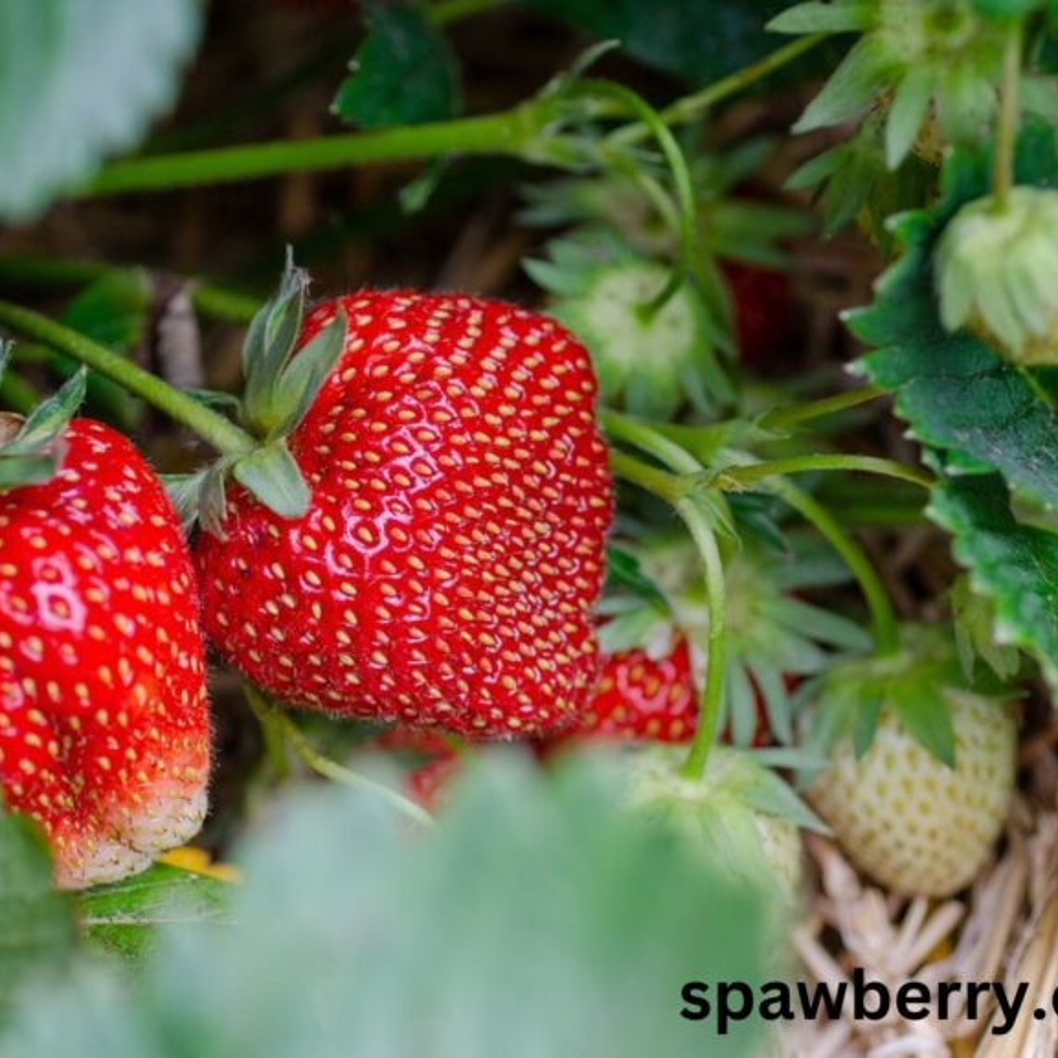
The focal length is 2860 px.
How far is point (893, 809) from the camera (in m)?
0.28
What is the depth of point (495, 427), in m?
0.26
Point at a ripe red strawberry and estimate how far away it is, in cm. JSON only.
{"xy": [68, 658], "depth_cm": 23.3}
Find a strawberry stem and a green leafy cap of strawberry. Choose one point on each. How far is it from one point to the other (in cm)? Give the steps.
Strawberry stem: pixel (109, 368), depth ≈ 25.7 cm
Green leafy cap of strawberry: pixel (269, 408), depth ≈ 25.3 cm
Difference across the image ≈ 1.5 cm
Depth difference = 25.7 − 25.3 = 0.4 cm
Distance = √(difference across the image² + depth difference²) = √(1.5² + 0.4²) = 1.6 cm
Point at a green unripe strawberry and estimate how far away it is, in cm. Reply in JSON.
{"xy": [915, 766], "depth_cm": 28.1}
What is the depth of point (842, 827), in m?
0.29
